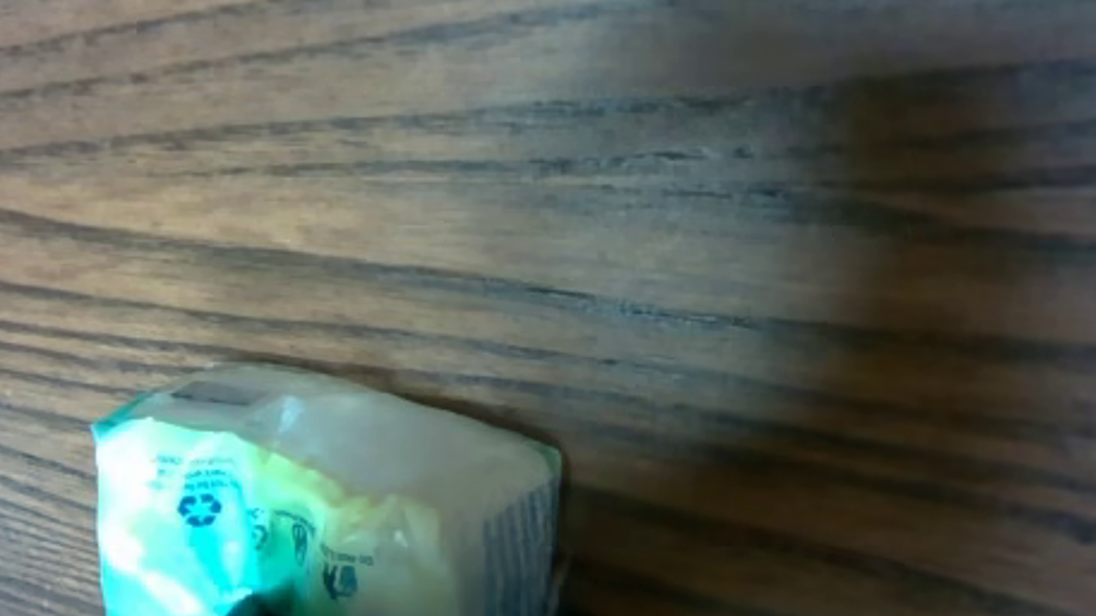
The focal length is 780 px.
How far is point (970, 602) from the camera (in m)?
0.077
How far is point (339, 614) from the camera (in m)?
0.081
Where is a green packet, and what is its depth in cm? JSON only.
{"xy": [324, 497], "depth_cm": 8.0}
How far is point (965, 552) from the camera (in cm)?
7.6
